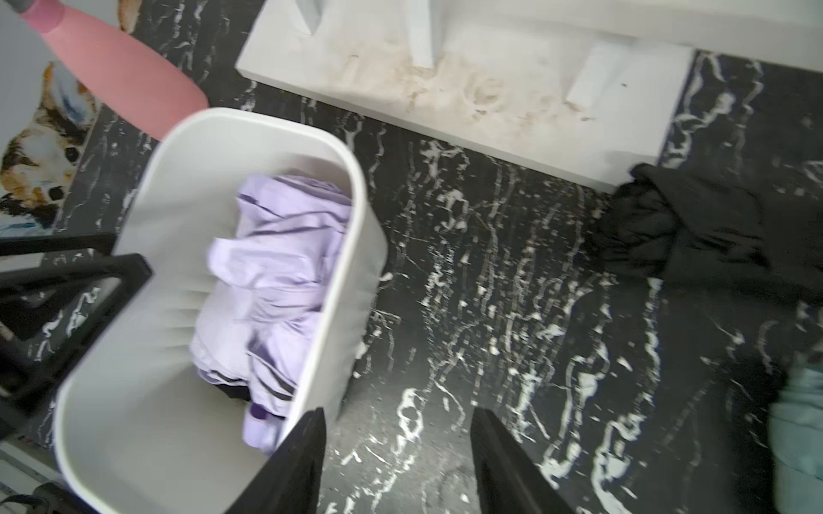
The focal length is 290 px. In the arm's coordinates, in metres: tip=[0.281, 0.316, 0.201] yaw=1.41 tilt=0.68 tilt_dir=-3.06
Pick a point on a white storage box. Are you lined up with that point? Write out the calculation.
White storage box: pixel (152, 452)
Where the gripper would land if lowered straight down: (437, 357)
Gap right in the picture ≈ -0.206 m
Gap up in the picture ≈ -0.060 m
Picture right, in the arm's axes = (cos(yaw), sin(yaw)) = (cos(1.41), sin(1.41)) = (0.160, 0.987)
Picture up, in the arm's axes = (-sin(yaw), cos(yaw)) = (-0.987, 0.160)
Move = gap right × picture right + gap up × picture up = -0.206 × (0.160, 0.987) + (-0.060) × (-0.987, 0.160) = (0.026, -0.213) m
New position = tip + move = (0.281, 0.316) + (0.026, -0.213) = (0.307, 0.103) m
Distance to move = √(0.026² + (-0.213)²) = 0.215 m
Lined up (within 0.02 m)? 0.215 ≥ 0.02, so no
